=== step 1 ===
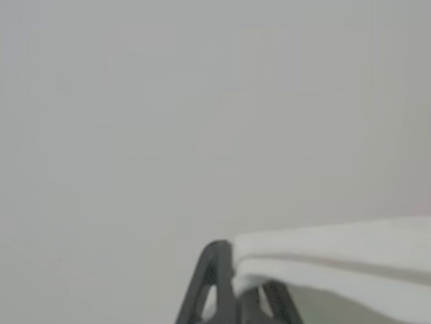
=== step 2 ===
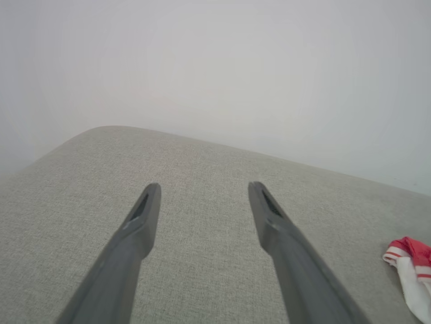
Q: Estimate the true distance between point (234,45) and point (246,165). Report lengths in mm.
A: 312 millimeters
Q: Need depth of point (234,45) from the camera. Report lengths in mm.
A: 521 millimeters
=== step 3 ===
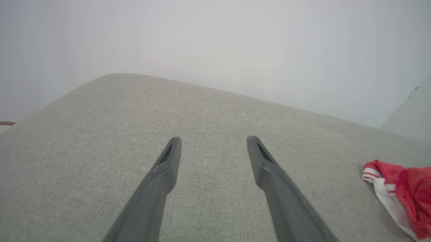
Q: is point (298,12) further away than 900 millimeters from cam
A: no
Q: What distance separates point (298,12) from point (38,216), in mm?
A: 656 millimeters
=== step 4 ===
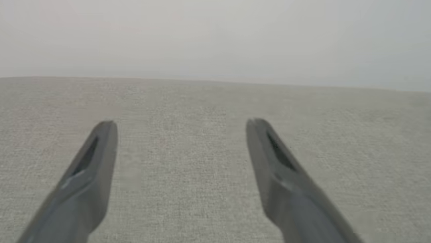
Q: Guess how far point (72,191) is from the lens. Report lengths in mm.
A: 75 millimeters
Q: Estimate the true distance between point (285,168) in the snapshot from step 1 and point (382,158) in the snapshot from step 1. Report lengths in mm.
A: 78 millimeters
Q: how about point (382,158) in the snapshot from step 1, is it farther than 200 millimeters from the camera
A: yes
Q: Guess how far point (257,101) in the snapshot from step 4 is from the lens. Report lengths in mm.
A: 412 millimeters
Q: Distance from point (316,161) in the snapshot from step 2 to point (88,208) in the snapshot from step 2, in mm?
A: 613 millimeters
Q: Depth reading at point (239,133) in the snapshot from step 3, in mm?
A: 281 millimeters
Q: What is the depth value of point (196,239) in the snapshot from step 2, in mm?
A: 247 millimeters
